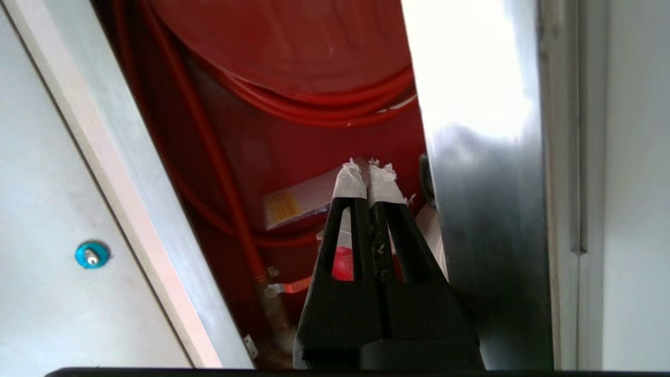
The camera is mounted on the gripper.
Prompt: Estimate the camera's range to pixel (298, 253). No need to be exact.
Response: 24 inches.

Prompt: Where along the depth axis is pixel (271, 144), counting from the camera? No need to be exact.
Response: 22 inches.

Prompt: Work out how far pixel (257, 15) is from the camera's viewpoint. No need to be exact.
Response: 16 inches.

Prompt: Let me know the depth of pixel (360, 130). No need to be exact.
Response: 24 inches.

Prompt: pixel (247, 33) further than 20 inches from cam
Response: No.

Prompt: how far apart pixel (271, 144) and pixel (247, 33)
No need to be exact.
Response: 8 inches.

Prompt: How far apart, point to point, are pixel (55, 112) and pixel (360, 130)? No need to be exact.
Response: 19 inches.

Prompt: what is distance of pixel (59, 268) to the camera
No need to be exact.
Response: 23 inches.

